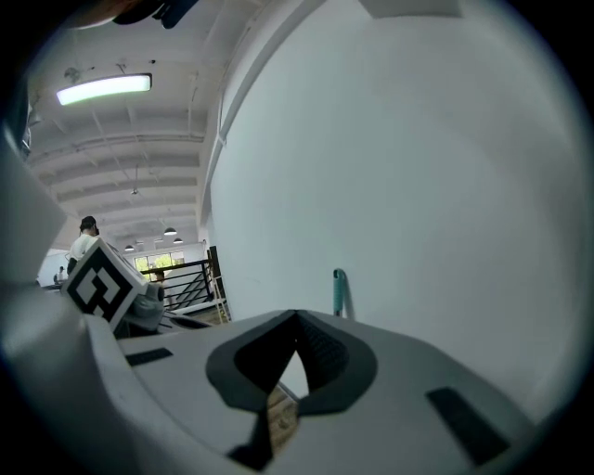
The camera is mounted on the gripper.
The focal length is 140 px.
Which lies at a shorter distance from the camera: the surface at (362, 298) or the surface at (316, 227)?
It's the surface at (362, 298).
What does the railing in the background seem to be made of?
Dark-painted metal
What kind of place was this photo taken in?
A large indoor room with white walls
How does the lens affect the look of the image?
Fisheye distortion with dark, rounded corners
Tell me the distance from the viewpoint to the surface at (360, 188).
About 26.0 cm from the camera.
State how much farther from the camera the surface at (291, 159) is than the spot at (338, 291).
Depth difference is 10.6 cm.
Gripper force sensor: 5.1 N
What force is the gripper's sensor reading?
The gripper force sensor reads 5.1 N.
